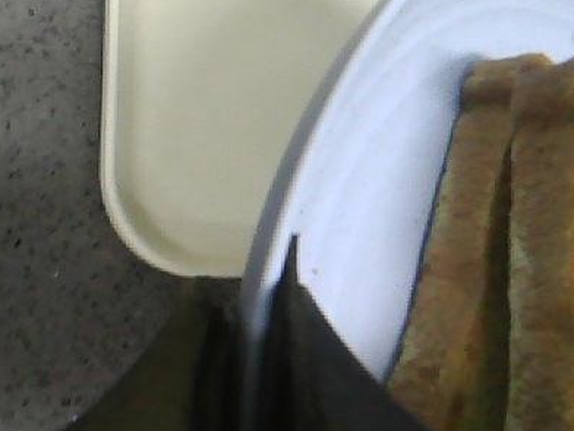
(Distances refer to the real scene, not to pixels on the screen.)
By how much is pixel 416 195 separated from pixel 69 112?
119 millimetres

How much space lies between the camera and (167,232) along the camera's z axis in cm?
24.7

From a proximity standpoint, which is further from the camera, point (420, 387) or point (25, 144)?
point (25, 144)

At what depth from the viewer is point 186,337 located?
0.102 meters

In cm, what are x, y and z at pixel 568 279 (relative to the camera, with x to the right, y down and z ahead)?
(6.1, 1.3, 16.0)

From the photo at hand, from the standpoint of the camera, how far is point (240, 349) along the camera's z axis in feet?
0.372

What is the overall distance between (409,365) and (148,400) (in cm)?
10.7

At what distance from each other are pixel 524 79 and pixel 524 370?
7.3cm

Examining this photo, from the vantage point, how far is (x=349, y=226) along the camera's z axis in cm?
16.8

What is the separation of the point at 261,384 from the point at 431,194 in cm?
9.6

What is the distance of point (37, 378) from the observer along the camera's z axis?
216 millimetres

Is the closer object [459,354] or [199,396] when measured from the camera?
[199,396]

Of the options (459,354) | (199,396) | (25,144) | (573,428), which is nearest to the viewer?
(199,396)

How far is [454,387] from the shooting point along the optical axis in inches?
6.71

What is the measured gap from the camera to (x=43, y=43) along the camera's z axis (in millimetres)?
231

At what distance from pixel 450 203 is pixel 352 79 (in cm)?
6.9

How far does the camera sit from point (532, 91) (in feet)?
0.609

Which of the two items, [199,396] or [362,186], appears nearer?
[199,396]

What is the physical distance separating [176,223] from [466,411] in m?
0.120

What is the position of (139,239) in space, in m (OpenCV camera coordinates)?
(-0.048, 0.008, 0.235)

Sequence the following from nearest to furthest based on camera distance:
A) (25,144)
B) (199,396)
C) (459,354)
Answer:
(199,396) < (459,354) < (25,144)

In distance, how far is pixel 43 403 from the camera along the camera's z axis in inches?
8.51

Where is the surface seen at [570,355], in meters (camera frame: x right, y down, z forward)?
(0.059, 0.029, 0.155)
